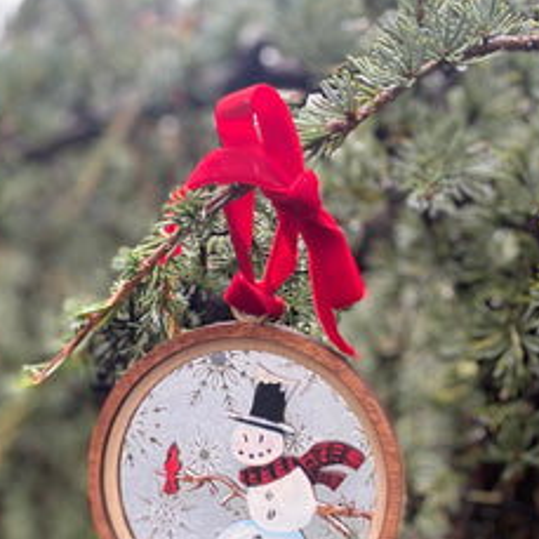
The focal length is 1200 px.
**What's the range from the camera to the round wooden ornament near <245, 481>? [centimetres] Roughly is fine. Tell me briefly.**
The camera is 35 centimeters from the round wooden ornament near <245, 481>.

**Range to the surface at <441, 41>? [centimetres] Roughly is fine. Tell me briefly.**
Looks like 32 centimeters.

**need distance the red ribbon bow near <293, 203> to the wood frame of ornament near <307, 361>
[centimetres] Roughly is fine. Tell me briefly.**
I'd say 4 centimeters.

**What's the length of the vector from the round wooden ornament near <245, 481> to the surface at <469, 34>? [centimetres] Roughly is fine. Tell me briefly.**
Best guess: 14 centimeters.

